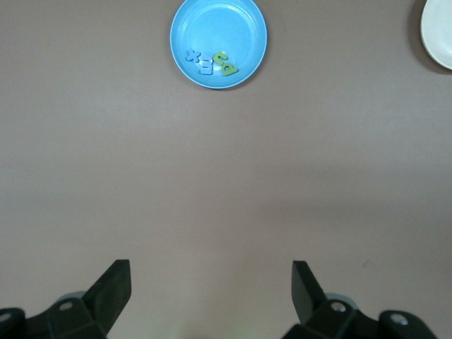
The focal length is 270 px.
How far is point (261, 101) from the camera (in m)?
0.60
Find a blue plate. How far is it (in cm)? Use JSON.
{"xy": [219, 35], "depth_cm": 57.6}
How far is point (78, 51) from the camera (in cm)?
59.6
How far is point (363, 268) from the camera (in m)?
0.64
